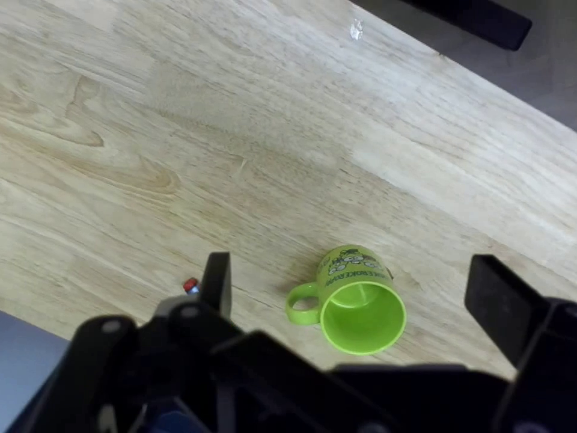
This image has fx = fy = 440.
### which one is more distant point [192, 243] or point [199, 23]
Point [192, 243]

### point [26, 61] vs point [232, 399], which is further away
Point [26, 61]

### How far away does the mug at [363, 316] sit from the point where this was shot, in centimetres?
51.3 centimeters

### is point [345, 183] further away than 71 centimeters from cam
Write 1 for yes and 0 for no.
0

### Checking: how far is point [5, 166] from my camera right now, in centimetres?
49.4 centimeters

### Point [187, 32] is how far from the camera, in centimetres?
44.9 centimeters

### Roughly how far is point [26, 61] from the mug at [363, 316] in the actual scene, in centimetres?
46.4 centimeters

